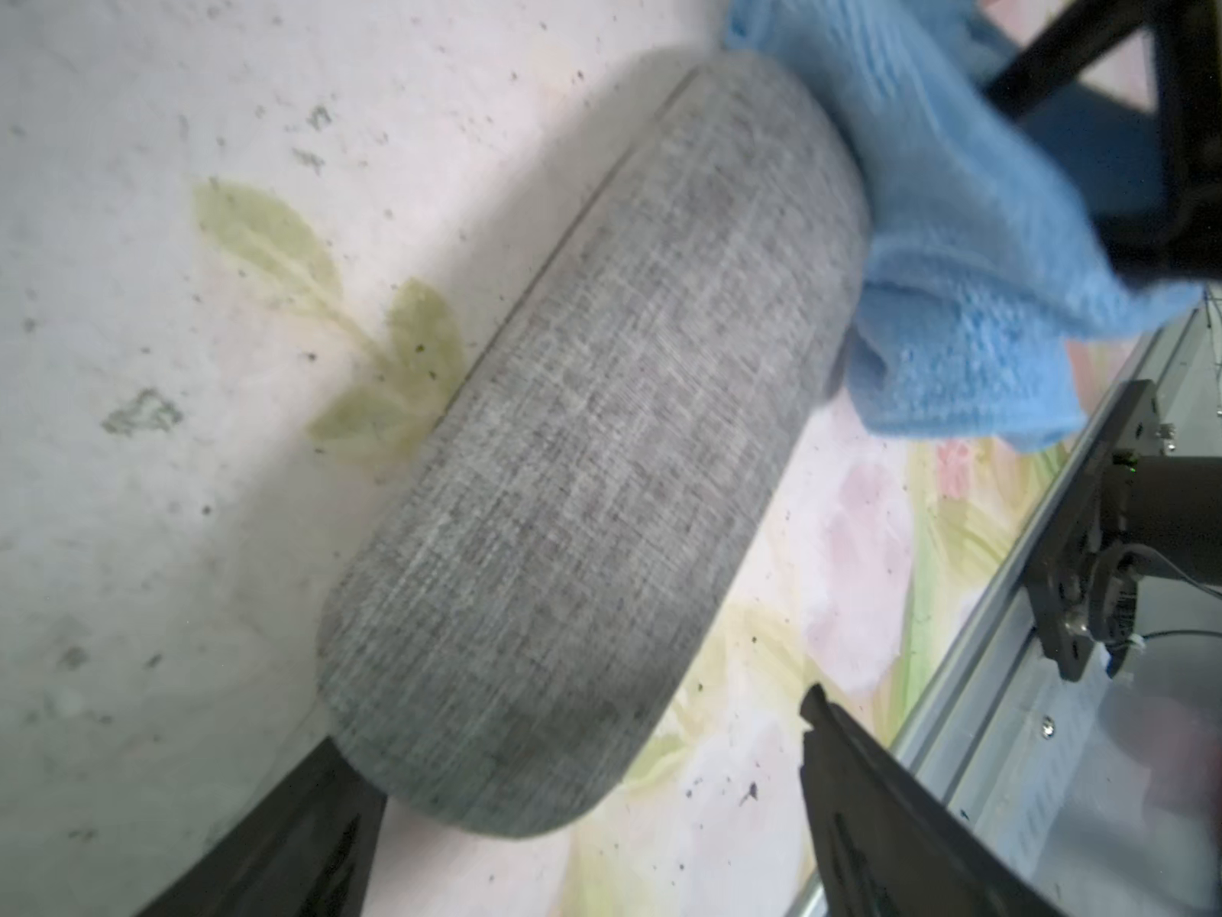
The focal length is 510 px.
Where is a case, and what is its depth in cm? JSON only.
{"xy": [586, 475], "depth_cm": 8.4}
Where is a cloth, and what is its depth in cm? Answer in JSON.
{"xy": [984, 277], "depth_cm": 11.6}
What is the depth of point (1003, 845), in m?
0.24
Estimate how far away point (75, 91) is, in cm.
7.7
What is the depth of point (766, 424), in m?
0.10
